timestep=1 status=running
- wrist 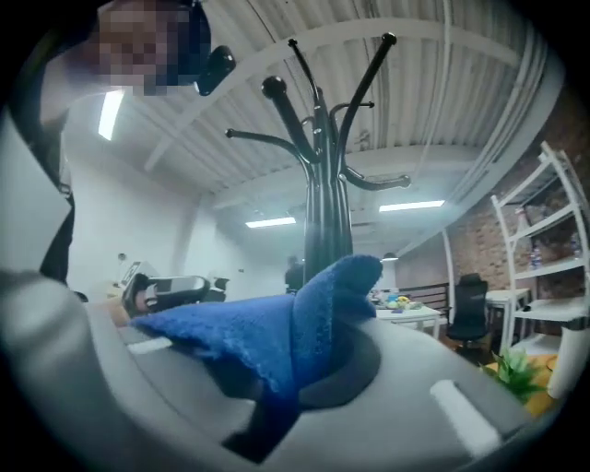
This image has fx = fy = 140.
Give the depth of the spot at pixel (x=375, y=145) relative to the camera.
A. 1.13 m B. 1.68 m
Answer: B
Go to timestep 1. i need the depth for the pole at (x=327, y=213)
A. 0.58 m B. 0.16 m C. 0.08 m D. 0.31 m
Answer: B
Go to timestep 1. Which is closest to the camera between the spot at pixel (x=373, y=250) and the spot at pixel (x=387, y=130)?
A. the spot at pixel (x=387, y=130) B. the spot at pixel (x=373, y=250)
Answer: A
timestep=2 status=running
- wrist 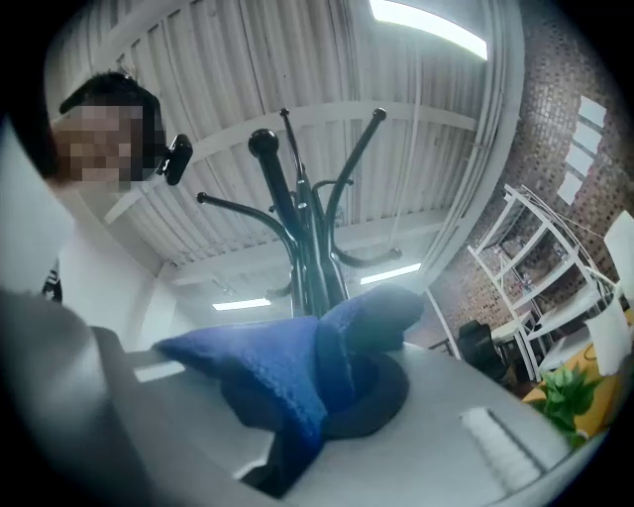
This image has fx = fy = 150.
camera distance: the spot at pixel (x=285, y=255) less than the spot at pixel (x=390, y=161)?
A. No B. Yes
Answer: A
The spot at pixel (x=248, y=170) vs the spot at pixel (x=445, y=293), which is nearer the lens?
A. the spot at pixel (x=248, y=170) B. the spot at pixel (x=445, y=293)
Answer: A
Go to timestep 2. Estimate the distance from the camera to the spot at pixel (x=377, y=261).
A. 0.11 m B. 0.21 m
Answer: B
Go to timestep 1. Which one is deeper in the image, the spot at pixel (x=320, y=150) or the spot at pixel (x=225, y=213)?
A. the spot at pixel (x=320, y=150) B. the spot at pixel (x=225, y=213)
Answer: B
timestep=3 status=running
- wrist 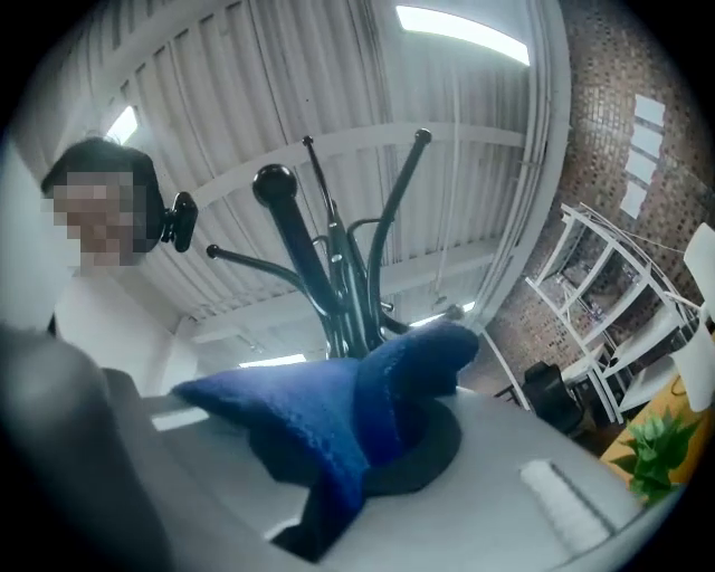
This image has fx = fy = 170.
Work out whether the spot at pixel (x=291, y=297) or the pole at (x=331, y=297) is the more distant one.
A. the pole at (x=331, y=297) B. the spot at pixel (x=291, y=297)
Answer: B
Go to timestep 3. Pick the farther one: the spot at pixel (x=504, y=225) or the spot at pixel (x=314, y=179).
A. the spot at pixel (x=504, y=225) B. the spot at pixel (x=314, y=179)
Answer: A
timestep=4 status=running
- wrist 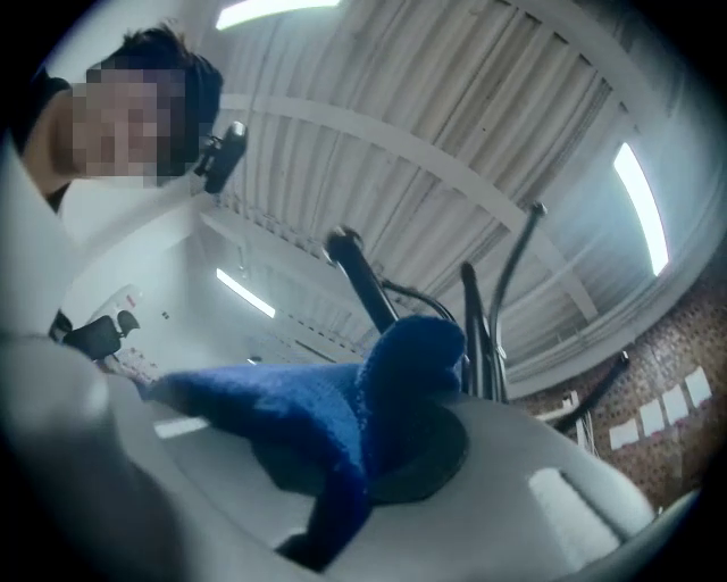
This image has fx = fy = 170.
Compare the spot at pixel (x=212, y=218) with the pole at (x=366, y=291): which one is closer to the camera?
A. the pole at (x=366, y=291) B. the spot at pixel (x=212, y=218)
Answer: A
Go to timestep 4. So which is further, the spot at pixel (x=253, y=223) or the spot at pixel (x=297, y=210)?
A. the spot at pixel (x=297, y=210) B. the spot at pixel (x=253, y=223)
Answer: B
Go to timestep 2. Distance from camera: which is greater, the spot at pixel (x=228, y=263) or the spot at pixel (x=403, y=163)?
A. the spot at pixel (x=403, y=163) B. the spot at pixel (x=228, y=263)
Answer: B
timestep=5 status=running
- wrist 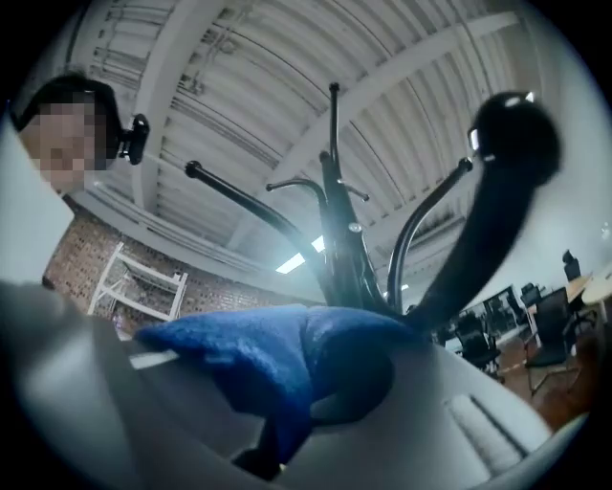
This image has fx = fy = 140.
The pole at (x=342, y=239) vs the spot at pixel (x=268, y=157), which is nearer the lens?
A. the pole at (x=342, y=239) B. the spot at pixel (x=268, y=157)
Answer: A
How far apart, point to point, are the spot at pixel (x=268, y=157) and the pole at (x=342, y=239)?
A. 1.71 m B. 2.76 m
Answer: A
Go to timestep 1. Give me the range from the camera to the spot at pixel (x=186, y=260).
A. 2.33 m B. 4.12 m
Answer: A
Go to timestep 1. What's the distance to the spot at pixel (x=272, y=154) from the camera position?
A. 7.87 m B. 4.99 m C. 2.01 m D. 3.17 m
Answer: C
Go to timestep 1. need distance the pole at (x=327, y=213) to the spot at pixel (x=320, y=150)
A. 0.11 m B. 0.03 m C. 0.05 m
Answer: A
